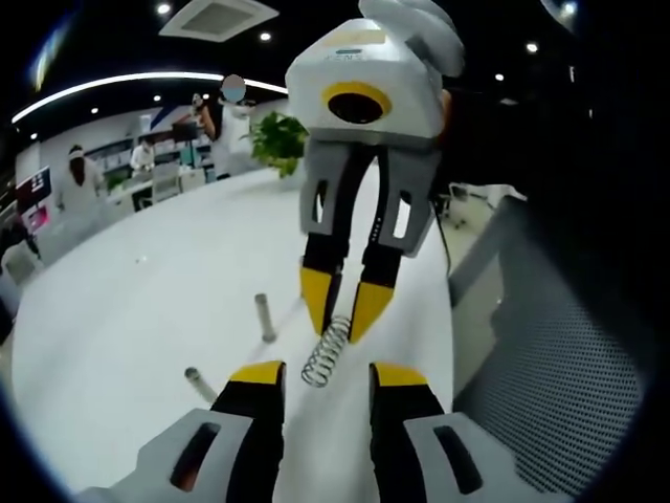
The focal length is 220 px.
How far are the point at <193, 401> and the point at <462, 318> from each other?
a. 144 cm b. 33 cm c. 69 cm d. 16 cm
b

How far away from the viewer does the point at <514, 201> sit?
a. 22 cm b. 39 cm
a

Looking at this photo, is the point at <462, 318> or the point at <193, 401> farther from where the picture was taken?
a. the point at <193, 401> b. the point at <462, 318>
b

